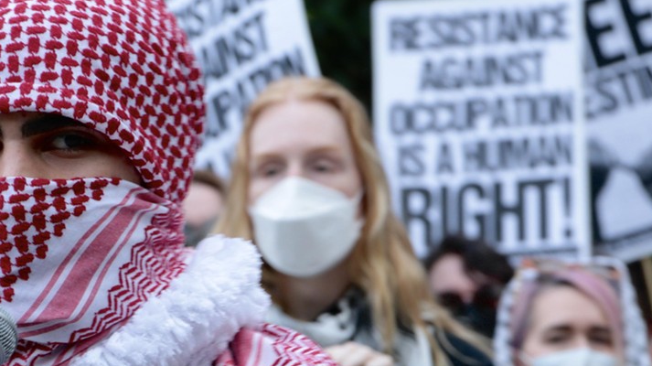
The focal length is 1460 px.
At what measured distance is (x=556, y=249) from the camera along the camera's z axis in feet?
17.3

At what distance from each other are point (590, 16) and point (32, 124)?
16.6ft

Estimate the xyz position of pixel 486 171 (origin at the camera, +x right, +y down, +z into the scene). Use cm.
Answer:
(60, -4, 546)

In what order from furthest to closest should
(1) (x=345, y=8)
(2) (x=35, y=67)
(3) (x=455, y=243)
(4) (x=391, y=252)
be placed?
(1) (x=345, y=8) → (3) (x=455, y=243) → (4) (x=391, y=252) → (2) (x=35, y=67)

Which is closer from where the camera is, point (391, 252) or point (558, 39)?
point (391, 252)

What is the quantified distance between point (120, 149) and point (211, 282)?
0.20 meters

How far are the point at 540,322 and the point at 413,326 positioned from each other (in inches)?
29.3

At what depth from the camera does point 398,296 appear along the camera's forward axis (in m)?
3.61

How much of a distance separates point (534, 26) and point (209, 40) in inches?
51.1

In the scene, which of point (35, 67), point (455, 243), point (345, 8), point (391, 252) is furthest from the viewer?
point (345, 8)

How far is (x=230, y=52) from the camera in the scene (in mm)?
5174

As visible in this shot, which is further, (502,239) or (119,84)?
(502,239)

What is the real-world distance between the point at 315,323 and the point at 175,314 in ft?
6.16

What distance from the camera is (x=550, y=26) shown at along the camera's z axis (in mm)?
5619

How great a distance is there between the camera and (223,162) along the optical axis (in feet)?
16.7

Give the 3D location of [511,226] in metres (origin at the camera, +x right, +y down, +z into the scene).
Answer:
(0.68, 0.16, 5.35)

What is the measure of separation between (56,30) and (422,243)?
3.66 metres

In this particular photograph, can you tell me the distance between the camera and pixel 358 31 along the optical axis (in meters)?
6.63

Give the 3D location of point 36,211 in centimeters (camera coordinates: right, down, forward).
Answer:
(-34, 3, 172)

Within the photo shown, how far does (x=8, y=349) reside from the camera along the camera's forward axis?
59.4 inches

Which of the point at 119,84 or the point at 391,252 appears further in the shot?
the point at 391,252

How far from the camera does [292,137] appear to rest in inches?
146

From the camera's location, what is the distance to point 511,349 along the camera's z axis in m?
4.20
